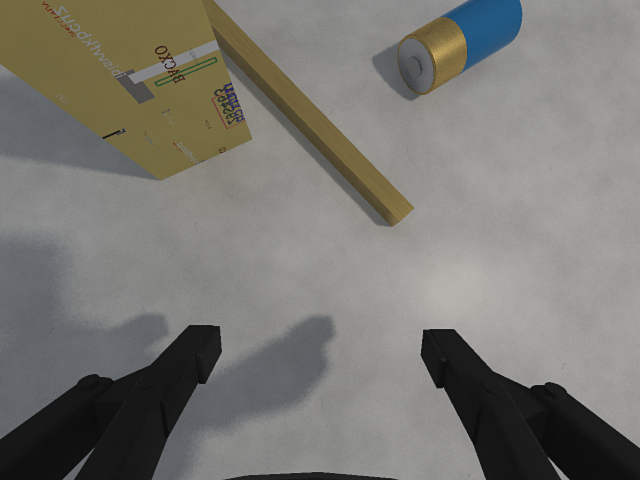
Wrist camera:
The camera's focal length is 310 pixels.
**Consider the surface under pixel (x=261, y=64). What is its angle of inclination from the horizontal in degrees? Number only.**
0

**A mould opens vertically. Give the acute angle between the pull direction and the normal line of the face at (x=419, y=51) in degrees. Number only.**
89

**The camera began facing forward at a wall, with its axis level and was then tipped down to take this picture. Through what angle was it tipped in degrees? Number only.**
81

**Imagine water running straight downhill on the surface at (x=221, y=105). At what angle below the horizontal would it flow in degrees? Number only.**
90

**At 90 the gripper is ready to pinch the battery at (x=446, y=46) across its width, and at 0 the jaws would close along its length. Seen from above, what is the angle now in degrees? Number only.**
34

